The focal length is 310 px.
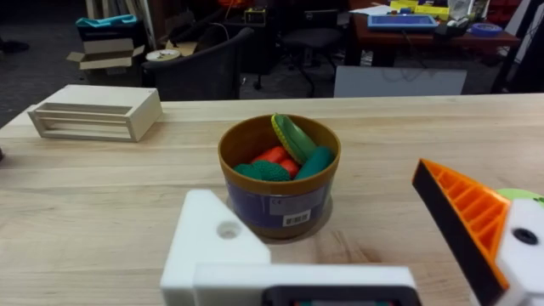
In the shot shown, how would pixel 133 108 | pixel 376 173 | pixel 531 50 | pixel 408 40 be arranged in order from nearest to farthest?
pixel 376 173, pixel 133 108, pixel 408 40, pixel 531 50

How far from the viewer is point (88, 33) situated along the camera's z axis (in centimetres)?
273.6

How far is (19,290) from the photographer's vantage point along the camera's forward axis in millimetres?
314

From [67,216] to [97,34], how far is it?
9.501 feet

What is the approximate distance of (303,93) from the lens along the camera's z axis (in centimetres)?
275.7

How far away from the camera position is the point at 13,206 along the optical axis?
1.348 feet

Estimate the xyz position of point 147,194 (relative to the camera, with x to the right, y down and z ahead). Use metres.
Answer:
(-0.170, 0.053, 0.430)

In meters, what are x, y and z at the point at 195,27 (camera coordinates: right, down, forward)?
(-0.702, -1.222, 2.946)

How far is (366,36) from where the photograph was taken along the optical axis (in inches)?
55.00

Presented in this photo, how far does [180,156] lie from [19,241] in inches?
8.89

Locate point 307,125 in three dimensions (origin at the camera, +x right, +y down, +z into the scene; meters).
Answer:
(0.048, -0.039, 0.398)

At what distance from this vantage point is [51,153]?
1.679 feet

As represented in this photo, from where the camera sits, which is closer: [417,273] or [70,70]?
[417,273]

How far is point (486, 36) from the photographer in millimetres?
1370

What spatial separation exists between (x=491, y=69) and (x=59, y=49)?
15.262ft

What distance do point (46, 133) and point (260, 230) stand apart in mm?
455

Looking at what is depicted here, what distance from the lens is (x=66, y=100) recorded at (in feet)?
1.803

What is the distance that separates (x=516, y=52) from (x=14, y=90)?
13.348 feet

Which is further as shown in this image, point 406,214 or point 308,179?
point 406,214

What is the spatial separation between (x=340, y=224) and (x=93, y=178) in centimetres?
36.1

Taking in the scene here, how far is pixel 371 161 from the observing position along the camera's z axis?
481 millimetres

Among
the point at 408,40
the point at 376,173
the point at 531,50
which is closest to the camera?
the point at 376,173

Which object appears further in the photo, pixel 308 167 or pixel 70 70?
pixel 70 70
